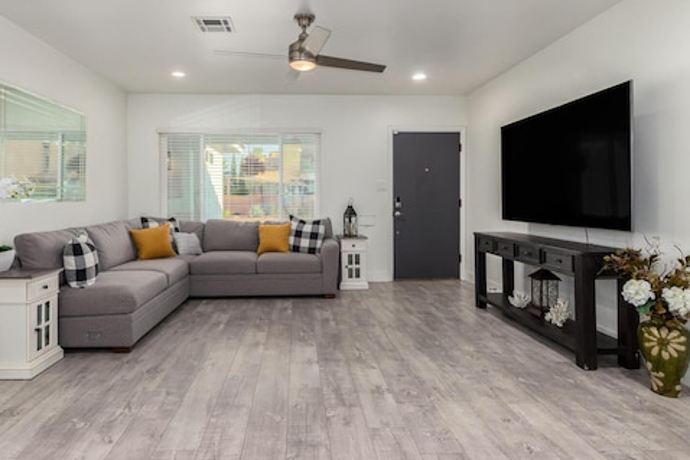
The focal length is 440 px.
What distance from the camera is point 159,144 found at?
219 inches

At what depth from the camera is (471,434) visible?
221cm

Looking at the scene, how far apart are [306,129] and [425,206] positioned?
1.88m

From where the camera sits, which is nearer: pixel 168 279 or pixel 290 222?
pixel 168 279

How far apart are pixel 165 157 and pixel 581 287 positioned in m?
4.82

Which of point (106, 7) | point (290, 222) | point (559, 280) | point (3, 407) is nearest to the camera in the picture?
point (3, 407)

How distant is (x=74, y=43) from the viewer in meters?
3.63

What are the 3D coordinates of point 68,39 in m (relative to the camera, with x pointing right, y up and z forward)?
(-2.38, 1.64, 3.53)

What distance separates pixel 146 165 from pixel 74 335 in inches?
118

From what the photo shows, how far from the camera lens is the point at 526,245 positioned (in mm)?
3672

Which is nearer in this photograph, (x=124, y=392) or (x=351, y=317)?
(x=124, y=392)

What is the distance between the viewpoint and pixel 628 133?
9.52ft

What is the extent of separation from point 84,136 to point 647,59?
192 inches

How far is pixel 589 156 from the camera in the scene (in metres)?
3.29

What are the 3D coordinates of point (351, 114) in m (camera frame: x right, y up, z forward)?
(0.07, 1.54, 5.84)

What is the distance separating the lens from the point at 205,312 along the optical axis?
14.3 feet

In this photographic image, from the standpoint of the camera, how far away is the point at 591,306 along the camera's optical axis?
9.93 feet

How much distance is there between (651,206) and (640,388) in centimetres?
116

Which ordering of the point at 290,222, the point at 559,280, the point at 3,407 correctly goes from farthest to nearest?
the point at 290,222 → the point at 559,280 → the point at 3,407

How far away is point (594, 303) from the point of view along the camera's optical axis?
119 inches

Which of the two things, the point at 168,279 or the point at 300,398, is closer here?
the point at 300,398

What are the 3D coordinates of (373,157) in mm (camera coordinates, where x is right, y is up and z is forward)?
(354, 971, 5900)

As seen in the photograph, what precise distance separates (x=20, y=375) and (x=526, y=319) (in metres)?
3.66
